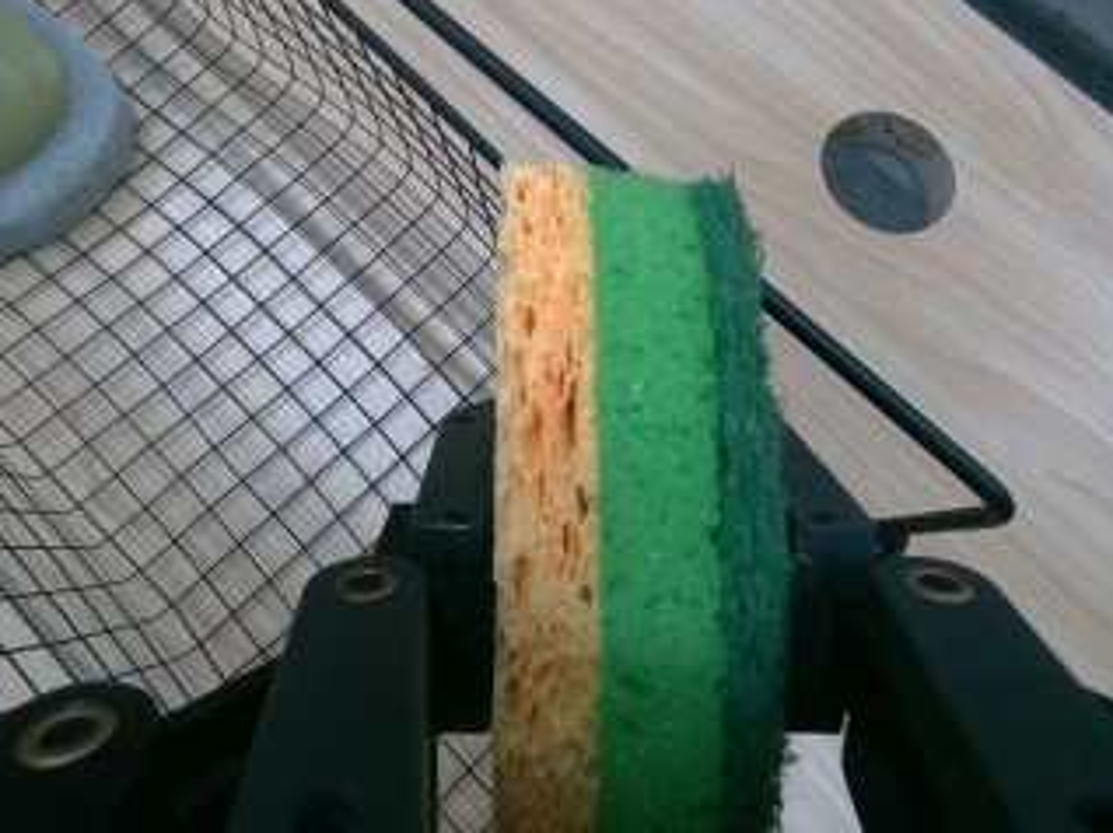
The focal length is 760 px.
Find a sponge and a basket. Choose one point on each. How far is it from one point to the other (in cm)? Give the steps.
Sponge: pixel (642, 544), depth ~ 6.8 cm
Basket: pixel (120, 418), depth ~ 22.3 cm
Difference across the image ~ 13.4 cm
Depth difference = 22.3 - 6.8 = 15.5 cm
Distance = sqrt(difference across the image**2 + depth difference**2) = sqrt(13.4**2 + 15.5**2) = 20.5 cm
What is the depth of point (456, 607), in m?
0.077
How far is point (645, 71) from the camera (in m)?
0.271
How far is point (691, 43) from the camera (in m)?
0.276
